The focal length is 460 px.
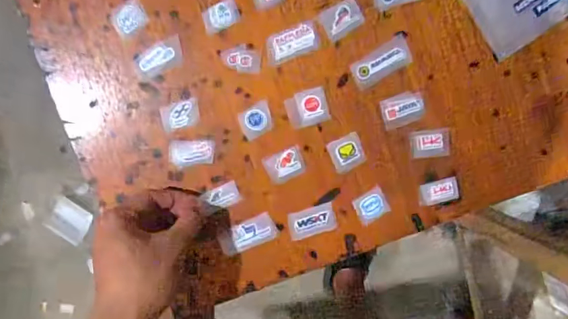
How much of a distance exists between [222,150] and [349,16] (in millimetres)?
178

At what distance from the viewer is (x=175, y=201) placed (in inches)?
16.56

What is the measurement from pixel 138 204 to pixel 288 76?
183 millimetres

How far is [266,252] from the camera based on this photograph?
0.45m

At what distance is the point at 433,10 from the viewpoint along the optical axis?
0.44 meters

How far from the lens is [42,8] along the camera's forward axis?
0.43m

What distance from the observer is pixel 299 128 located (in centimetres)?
44.5

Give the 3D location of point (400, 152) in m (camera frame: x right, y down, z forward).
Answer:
(0.116, -0.007, 0.451)

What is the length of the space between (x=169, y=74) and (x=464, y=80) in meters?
0.29

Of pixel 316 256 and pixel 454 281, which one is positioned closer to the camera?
pixel 316 256

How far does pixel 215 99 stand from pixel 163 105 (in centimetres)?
5.0

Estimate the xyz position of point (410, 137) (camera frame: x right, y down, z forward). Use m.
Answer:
(0.124, -0.022, 0.450)

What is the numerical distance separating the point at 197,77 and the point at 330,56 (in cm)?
13.0

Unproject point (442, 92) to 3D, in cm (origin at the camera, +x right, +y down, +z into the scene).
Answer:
(15.5, -6.6, 44.7)

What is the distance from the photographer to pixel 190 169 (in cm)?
44.4

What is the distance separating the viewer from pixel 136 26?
43.3 cm

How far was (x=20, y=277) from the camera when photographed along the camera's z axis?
130.1 centimetres

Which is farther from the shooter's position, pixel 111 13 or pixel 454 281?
pixel 454 281

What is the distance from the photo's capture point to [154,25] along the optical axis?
1.426 feet

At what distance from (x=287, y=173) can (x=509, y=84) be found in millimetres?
236
